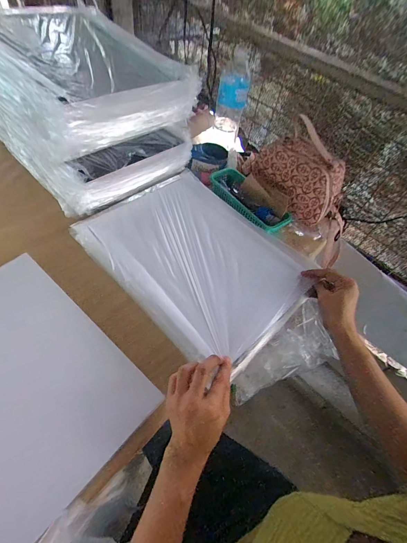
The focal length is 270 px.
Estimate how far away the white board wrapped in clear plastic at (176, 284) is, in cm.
50.6
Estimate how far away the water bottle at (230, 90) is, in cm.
72.9
